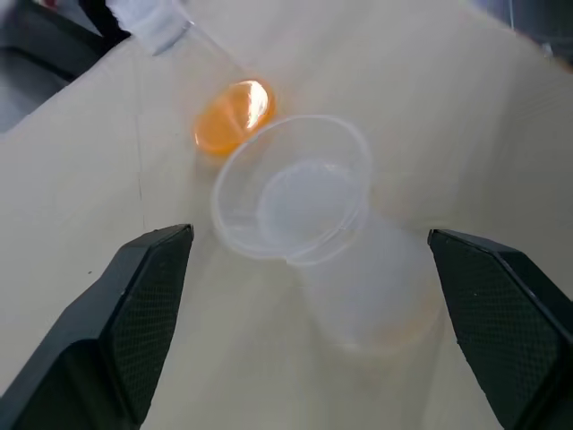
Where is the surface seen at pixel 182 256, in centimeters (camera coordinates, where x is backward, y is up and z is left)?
(-9.1, -1.0, 2.7)

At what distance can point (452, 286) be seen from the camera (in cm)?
9.0

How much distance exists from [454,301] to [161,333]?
7.1 centimetres

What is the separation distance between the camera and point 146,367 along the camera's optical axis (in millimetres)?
69

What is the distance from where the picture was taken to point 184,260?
9.4 centimetres

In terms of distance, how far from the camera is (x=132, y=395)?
0.208 ft

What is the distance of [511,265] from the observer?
0.228 feet

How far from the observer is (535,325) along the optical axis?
0.201 feet

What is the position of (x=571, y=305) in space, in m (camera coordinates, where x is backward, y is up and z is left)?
(-0.062, -0.016, -0.051)

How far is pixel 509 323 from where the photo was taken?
0.221 ft

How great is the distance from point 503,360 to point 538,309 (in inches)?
0.59

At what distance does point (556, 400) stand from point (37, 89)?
1.22 m

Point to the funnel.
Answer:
(292,198)

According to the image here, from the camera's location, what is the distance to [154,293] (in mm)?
72
